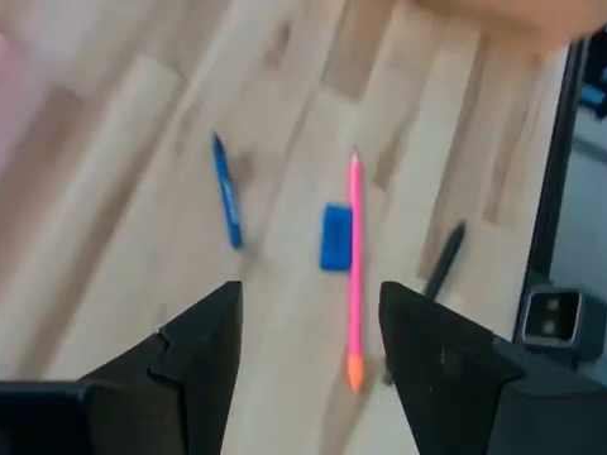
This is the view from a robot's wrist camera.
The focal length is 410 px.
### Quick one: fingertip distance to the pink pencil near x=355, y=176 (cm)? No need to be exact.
24 cm.

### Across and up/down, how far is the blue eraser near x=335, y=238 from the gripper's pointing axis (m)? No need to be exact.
0.03 m to the right, then 0.06 m down.

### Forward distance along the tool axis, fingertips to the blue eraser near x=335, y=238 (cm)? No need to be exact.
20 cm.

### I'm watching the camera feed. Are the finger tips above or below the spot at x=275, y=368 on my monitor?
Above.

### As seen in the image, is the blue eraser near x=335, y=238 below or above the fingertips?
Above.

